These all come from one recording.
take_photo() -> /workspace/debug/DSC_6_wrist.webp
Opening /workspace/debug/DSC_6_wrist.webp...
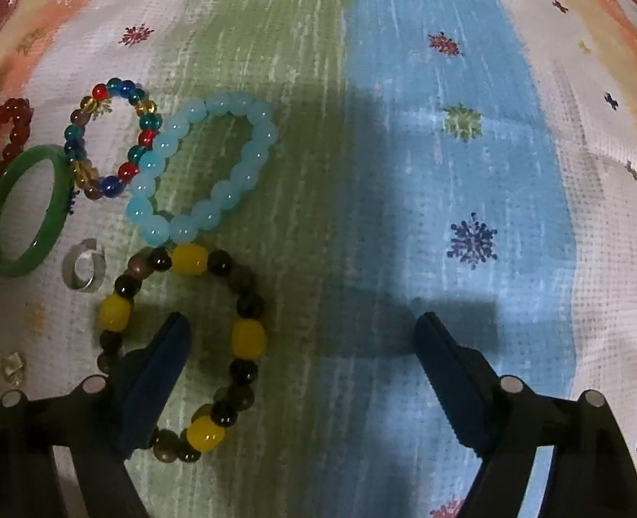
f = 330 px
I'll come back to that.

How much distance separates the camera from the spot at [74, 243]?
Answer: 11.8 cm
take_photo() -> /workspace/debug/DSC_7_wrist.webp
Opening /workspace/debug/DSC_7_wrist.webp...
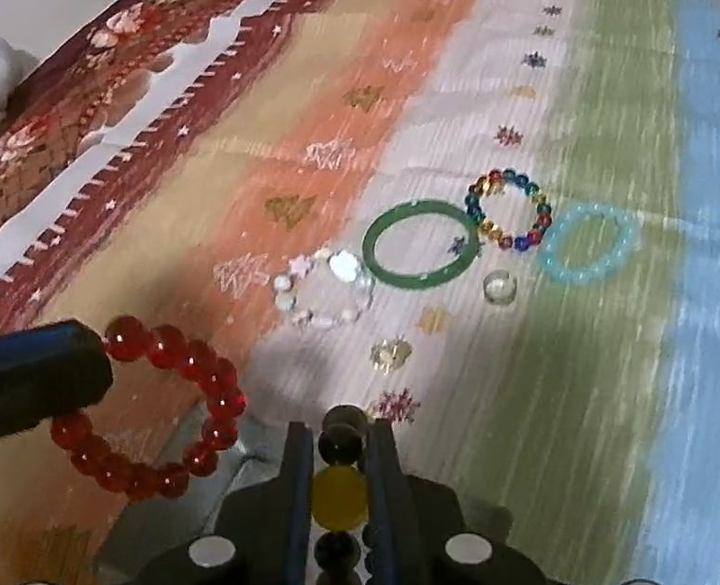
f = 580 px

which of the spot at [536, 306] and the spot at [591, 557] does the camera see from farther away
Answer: The spot at [536, 306]
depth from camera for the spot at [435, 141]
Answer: 42.8 cm
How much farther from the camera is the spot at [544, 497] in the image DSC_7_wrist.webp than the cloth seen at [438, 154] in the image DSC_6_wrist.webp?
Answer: 11.9 cm
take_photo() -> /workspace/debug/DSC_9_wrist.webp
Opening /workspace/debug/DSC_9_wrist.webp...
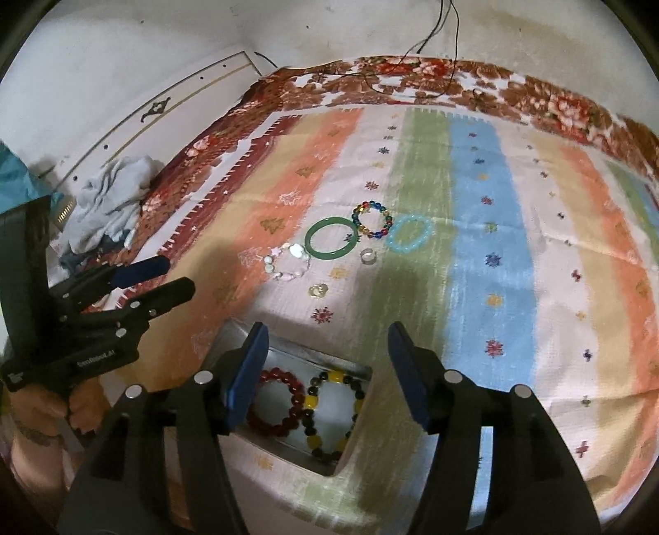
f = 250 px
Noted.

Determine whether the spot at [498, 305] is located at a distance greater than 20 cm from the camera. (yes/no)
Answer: Yes
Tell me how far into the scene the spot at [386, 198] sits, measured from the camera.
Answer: 37.4 cm
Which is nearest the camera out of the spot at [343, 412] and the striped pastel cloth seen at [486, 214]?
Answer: The spot at [343, 412]
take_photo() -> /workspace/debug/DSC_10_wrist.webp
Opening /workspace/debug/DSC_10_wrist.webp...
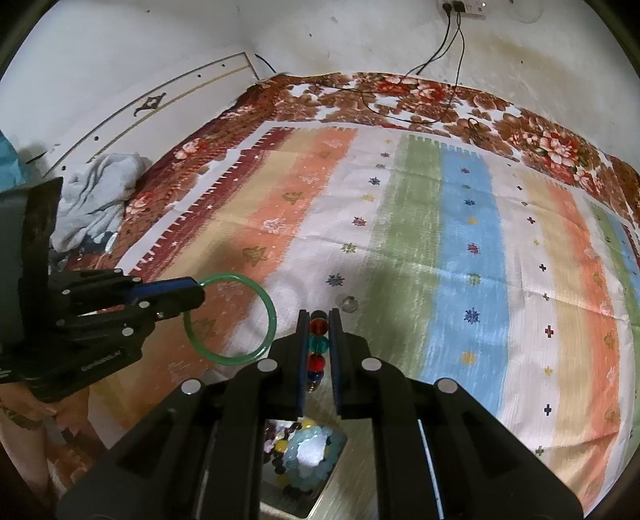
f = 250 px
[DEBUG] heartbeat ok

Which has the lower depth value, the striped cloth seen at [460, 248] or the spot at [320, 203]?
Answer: The striped cloth seen at [460, 248]
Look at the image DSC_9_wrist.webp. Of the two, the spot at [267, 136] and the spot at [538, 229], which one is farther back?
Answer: The spot at [267, 136]
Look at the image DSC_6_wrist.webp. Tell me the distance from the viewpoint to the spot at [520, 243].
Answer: 12.4 cm
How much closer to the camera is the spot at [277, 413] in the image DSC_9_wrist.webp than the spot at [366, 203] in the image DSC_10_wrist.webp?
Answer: 19.5 cm
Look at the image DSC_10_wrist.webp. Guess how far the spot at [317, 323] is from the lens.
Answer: 11.3 cm
